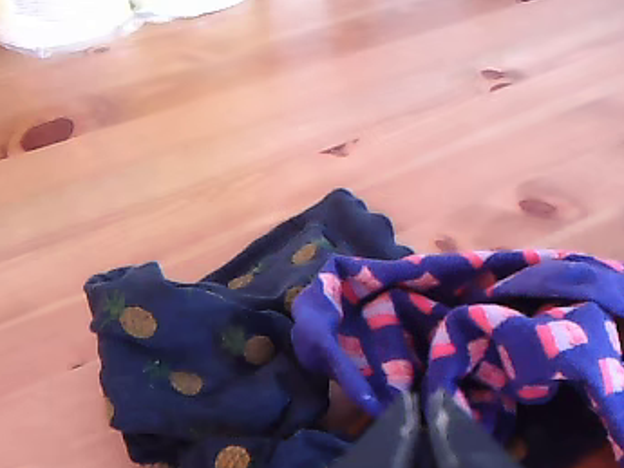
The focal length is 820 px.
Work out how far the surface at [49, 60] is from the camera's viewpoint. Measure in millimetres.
Looks like 629 mm.
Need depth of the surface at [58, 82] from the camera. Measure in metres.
Roughly 0.608 m.
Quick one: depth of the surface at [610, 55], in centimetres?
Around 61.3 cm.
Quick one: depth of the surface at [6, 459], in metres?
The depth is 0.383 m.
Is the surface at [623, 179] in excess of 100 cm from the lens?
No
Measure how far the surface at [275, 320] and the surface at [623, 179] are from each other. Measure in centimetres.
~26.2 cm
